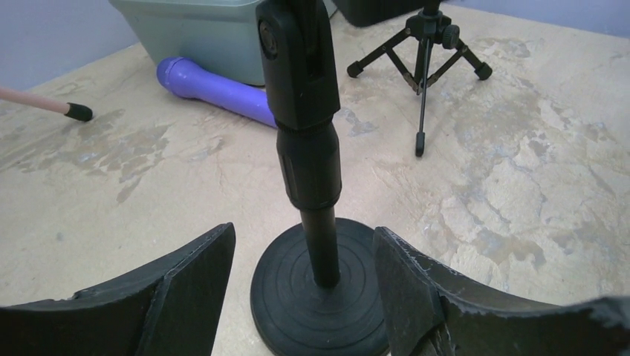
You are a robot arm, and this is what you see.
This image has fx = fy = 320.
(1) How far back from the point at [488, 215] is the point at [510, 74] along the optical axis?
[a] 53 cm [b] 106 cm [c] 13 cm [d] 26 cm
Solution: c
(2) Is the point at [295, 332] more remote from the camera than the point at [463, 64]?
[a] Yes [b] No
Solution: b
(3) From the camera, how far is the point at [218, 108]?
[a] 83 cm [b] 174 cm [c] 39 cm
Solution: c
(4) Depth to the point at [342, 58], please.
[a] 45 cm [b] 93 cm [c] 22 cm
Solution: a
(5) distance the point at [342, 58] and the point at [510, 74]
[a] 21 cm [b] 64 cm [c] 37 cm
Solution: a
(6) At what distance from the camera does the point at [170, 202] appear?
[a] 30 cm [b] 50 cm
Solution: a
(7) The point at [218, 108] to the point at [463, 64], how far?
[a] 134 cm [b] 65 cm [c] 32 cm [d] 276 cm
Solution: c
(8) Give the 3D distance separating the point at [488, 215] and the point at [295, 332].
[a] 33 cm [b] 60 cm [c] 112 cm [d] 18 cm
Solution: d
